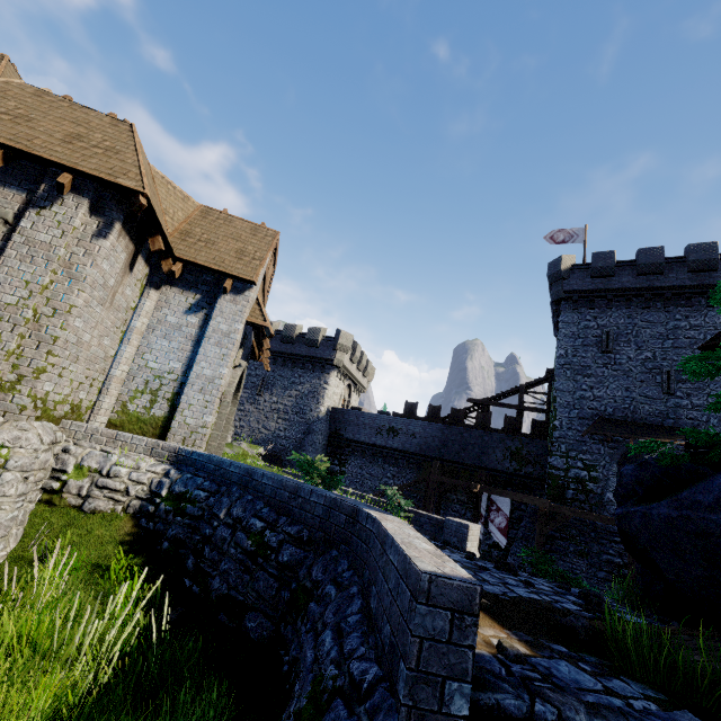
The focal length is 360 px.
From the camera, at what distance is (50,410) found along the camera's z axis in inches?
316

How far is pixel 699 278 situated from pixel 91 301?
1195 inches

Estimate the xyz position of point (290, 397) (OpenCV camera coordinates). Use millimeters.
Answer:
(-6378, 3317, 32656)

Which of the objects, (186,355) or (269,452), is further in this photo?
(269,452)

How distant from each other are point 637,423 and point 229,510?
23.8m

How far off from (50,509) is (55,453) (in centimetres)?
117

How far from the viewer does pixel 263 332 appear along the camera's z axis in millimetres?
13094

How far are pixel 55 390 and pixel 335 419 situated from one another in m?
25.3

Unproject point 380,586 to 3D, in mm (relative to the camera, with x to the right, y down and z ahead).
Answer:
(189, 2167, 3459)

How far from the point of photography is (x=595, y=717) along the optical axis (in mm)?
2420

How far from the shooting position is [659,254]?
75.5ft

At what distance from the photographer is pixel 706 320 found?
21500 mm

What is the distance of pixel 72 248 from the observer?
8047 mm

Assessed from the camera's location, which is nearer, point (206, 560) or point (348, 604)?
point (348, 604)

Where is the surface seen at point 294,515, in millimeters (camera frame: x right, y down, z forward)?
(-1125, 2644, 6152)

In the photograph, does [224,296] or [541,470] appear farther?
[541,470]

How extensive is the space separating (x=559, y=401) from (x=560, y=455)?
3.49m

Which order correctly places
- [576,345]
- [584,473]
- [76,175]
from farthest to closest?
[576,345], [584,473], [76,175]

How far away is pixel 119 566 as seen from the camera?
6402 millimetres

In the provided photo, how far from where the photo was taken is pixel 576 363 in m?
24.1

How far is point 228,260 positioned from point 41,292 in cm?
522

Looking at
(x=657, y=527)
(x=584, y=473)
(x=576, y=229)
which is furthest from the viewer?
(x=576, y=229)

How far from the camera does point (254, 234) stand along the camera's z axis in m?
13.6
